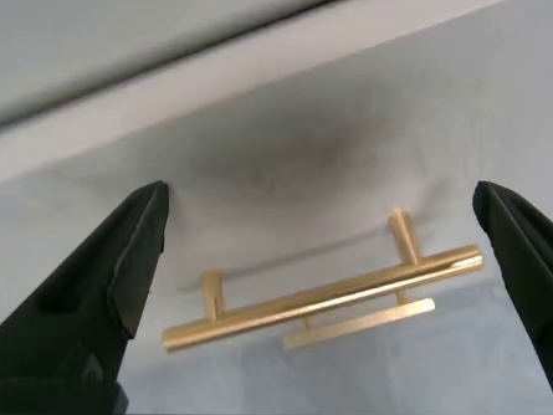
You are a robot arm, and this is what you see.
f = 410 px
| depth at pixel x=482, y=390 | 0.529 metres. |
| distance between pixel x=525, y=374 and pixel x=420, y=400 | 0.141 metres. |
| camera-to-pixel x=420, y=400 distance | 0.558 metres. |
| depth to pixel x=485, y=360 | 0.532 metres. |
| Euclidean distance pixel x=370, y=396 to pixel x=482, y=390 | 0.150 metres. |
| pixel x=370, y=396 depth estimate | 0.575 metres. |
